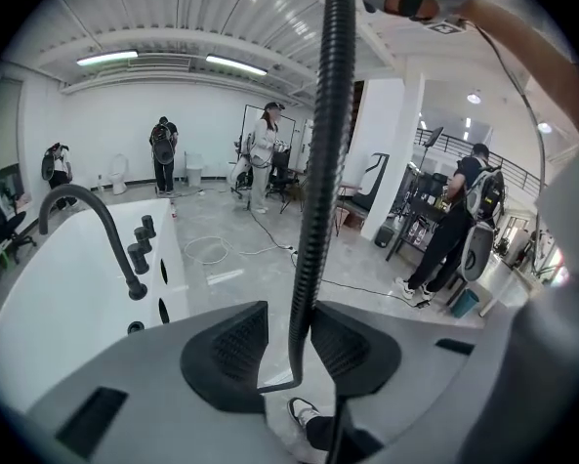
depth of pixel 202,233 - 59.4 inches.
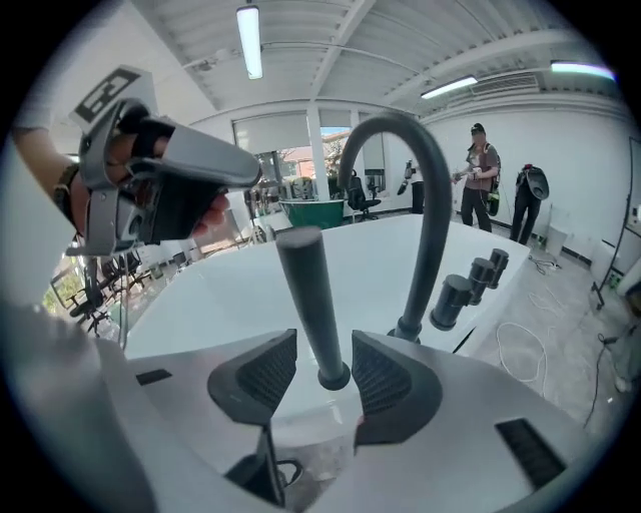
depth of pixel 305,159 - 113.7 inches.
